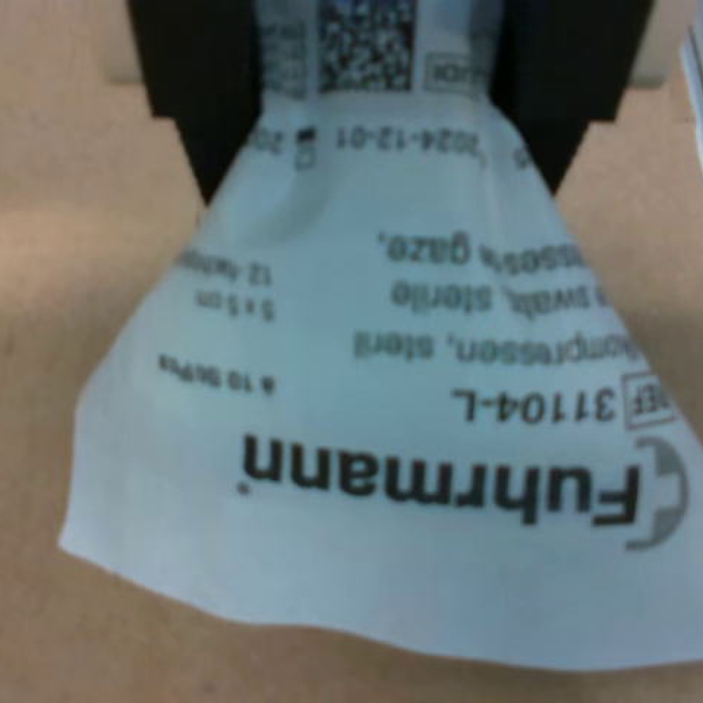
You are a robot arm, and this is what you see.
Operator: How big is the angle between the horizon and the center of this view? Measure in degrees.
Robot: 62°.
